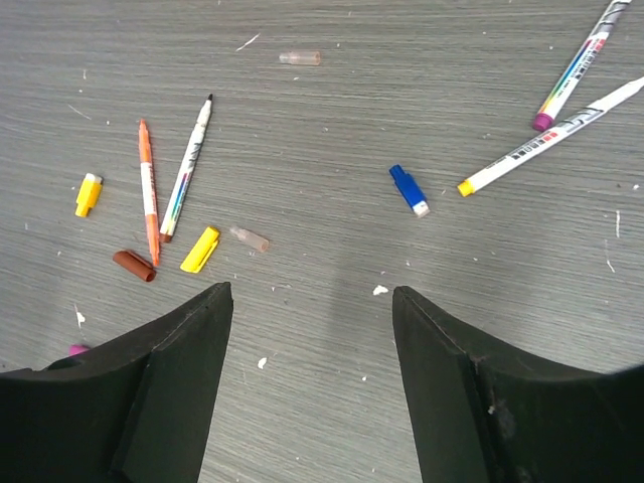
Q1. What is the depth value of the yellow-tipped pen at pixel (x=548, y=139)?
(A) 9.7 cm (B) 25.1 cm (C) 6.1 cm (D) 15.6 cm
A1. B

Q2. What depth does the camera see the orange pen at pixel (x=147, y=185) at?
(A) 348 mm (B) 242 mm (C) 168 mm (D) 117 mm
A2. A

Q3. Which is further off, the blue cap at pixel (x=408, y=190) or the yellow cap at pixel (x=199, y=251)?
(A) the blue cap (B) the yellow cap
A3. B

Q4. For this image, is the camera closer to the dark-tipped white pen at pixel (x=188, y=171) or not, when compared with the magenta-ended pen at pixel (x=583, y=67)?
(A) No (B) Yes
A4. A

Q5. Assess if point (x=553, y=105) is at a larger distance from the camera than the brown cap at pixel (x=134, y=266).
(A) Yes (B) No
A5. B

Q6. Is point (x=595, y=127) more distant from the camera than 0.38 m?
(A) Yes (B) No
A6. B

